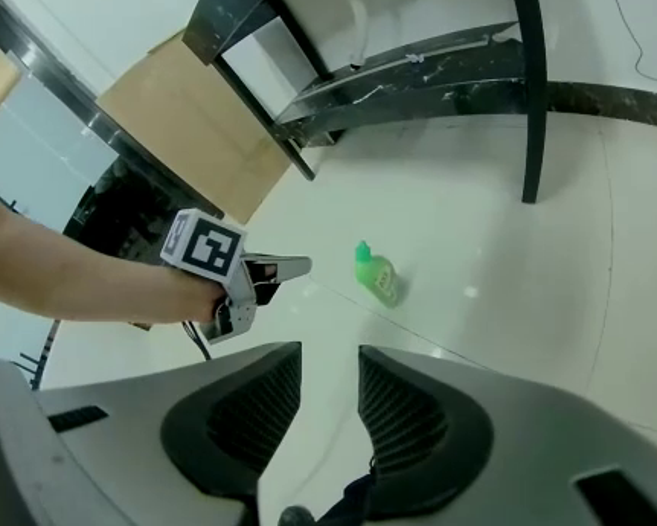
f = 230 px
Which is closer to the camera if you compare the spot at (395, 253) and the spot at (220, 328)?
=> Between the spot at (395, 253) and the spot at (220, 328), the one closer to the camera is the spot at (220, 328).
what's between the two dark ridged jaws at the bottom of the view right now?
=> nothing, they're open and empty
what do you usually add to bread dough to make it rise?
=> yeast
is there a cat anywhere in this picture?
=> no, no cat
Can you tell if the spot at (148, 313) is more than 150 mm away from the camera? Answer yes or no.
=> yes
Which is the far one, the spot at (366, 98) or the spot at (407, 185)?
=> For the spot at (366, 98) versus the spot at (407, 185), the deeper object is the spot at (407, 185).
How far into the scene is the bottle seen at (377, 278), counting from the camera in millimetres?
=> In this image, the depth of the bottle seen at (377, 278) is roughly 484 mm.
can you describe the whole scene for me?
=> it's a view over a shiny pale floor, with an open gripper along the bottom and a small green bottle lying ahead of it. on the left, an arm reaches in with another device that has a black and white square marker on it. behind that there's a brown cardboard-looking panel and a dark piece of furniture with a marbled shelf.
